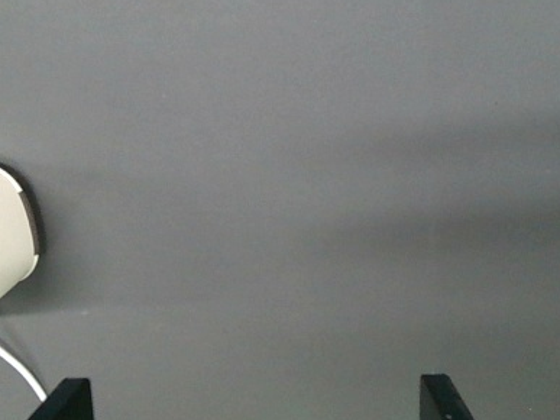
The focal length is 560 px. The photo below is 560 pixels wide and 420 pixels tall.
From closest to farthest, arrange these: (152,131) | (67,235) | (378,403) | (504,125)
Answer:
1. (504,125)
2. (152,131)
3. (67,235)
4. (378,403)

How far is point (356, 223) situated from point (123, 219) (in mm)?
239

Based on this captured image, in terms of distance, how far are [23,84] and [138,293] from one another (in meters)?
0.241

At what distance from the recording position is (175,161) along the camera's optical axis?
554 mm

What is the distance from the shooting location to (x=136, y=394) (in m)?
0.663

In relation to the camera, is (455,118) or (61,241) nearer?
(455,118)

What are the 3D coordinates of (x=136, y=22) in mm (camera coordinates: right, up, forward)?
(-130, 171, 509)

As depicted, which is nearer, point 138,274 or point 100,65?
point 100,65

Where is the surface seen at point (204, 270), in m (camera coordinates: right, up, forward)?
(-0.079, -0.063, 0.595)

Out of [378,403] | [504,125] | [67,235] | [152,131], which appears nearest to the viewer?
[504,125]

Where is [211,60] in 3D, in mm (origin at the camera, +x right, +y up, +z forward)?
(-63, 138, 515)

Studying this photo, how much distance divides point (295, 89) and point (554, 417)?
1.528 ft

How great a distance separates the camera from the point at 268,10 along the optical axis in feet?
1.625

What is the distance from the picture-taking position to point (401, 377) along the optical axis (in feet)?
2.039

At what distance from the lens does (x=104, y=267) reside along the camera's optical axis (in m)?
0.605

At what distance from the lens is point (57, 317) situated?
63.4 centimetres

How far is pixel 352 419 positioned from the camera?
0.648m

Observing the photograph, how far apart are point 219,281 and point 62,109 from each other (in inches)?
9.17

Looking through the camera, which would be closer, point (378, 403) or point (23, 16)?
point (23, 16)

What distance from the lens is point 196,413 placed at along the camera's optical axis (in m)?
0.666

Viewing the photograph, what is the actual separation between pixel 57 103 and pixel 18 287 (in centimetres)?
21.7

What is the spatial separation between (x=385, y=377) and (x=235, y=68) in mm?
370

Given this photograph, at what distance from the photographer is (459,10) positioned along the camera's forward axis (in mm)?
480
